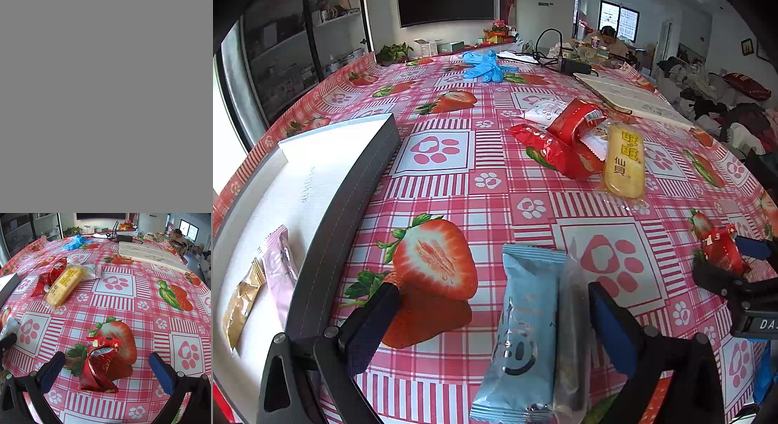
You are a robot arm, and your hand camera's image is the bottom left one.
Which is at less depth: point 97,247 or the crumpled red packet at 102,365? the crumpled red packet at 102,365
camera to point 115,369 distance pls 10 centimeters
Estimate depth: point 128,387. 9 centimeters
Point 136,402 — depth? 8 centimeters
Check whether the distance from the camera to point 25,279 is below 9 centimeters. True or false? false
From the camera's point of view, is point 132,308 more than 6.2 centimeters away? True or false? true
